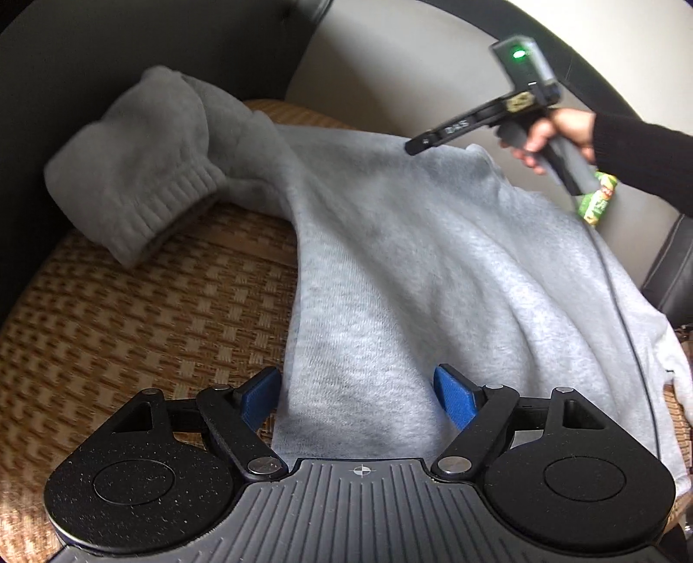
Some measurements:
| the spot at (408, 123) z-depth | 24 in |
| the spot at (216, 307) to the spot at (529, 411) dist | 6 in |
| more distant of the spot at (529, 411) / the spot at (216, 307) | the spot at (216, 307) |
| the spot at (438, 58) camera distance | 20 in |
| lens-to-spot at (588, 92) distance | 20 in |
